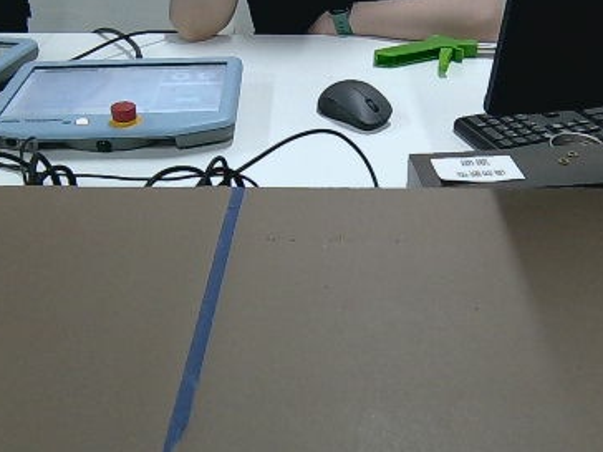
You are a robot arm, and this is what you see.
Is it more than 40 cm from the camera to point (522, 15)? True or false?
true
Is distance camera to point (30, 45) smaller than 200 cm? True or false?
true
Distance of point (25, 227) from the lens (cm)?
58.5 cm
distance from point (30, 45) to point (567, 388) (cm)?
95.1 cm
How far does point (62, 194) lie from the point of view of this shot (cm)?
62.6 cm
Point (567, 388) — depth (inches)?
16.8 in
